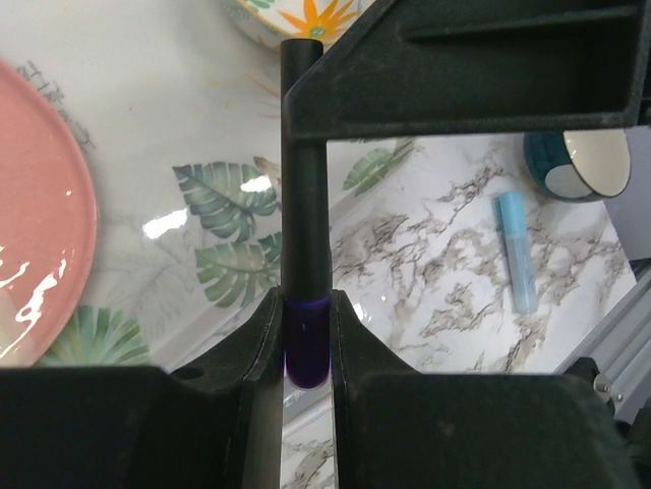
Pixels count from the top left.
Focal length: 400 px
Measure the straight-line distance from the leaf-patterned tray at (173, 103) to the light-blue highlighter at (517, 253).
The segment joining the leaf-patterned tray at (173, 103) and the light-blue highlighter at (517, 253) has a length of 32.2 cm.
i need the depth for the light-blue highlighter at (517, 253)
From the viewpoint of this photo, the light-blue highlighter at (517, 253) is 37.9 cm away.
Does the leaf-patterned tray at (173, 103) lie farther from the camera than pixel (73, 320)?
yep
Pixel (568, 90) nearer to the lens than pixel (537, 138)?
yep
